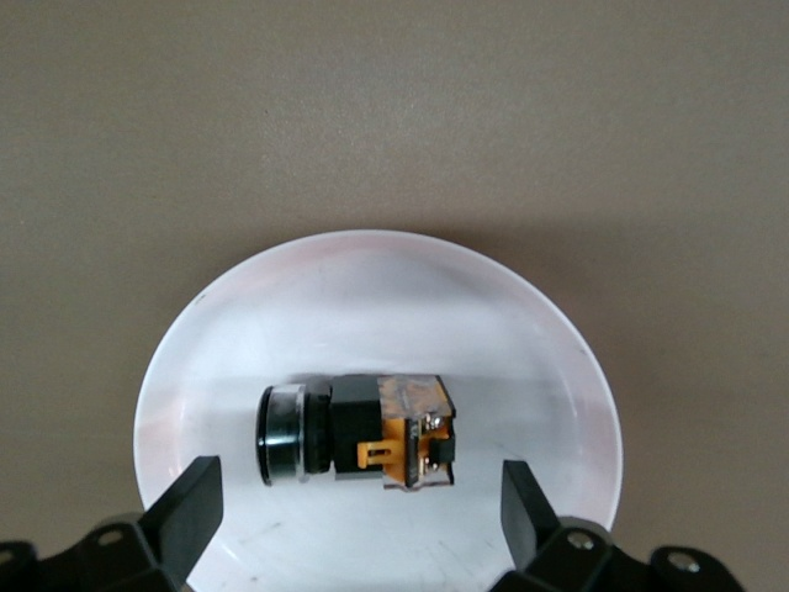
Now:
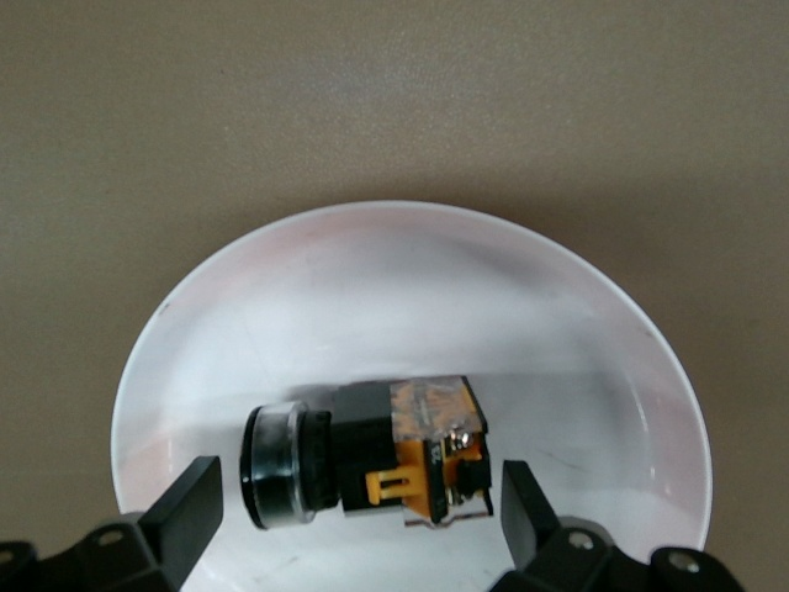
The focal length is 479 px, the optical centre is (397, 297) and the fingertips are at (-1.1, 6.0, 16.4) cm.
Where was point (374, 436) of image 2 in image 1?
[366, 414]
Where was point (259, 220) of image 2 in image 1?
[282, 233]
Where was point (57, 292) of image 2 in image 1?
[97, 277]
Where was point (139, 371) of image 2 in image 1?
[167, 353]
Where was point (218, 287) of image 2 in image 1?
[244, 285]
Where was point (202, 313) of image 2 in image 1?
[227, 306]
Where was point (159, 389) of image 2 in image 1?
[181, 368]
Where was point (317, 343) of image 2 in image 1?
[319, 340]
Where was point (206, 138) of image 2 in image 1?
[246, 162]
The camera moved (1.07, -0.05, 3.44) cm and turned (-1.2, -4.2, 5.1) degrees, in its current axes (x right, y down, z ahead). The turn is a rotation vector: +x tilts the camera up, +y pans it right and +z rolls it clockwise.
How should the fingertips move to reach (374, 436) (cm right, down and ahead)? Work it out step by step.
Match in image 1: (366, 414)
Lens distortion: small
With the camera's turn undone = (366, 414) rotated by (1.2, 4.2, -5.1) degrees = (411, 404)
Disparity in x = 411 - 374 = 37 px
Pixels from centre = 411 - 397 = 14 px
Depth = (focal length · move right - pixels from centre · move ahead) / disparity = (479 · 1.07 - 14 · 3.44) / 37 = (512.53 - 48.16) / 37 = 464.37 / 37 = 12.6 cm
Right of the camera = (x - centre x) · depth / focal length = (374 - 397) · 12.6 / 479 = -0.6 cm
Down from the camera = (y - centre y) · depth / focal length = (436 - 297) · 12.6 / 479 = 3.7 cm
From the fingertips = (right, down, depth) - fingertips = (-0.6, 3.7, 12.6) - (-1.1, 6.0, 16.4) = (0.5, -2.3, -3.8) cm
Is that point where the fingertips would close? no
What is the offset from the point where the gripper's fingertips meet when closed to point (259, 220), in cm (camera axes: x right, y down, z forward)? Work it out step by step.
Match in image 1: (282, 233)
Lens distortion: small
With the camera's turn undone = (282, 233) rotated by (1.2, 4.2, -5.1) degrees = (313, 233)
Disparity in x = 313 - 259 = 54 px
Pixels from centre = 313 - 397 = -84 px
Depth = (focal length · move right - pixels from centre · move ahead) / disparity = (479 · 1.07 - (-84) · 3.44) / 54 = (512.53 - (-288.96)) / 54 = 801.49 / 54 = 14.8 cm
Right of the camera = (x - centre x) · depth / focal length = (259 - 397) · 14.8 / 479 = -4.3 cm
Down from the camera = (y - centre y) · depth / focal length = (220 - 297) · 14.8 / 479 = -2.4 cm
From the fingertips = (right, down, depth) - fingertips = (-4.3, -2.4, 14.8) - (-1.1, 6.0, 16.4) = (-3.2, -8.4, -1.6) cm
Is that point where the fingertips would close? no
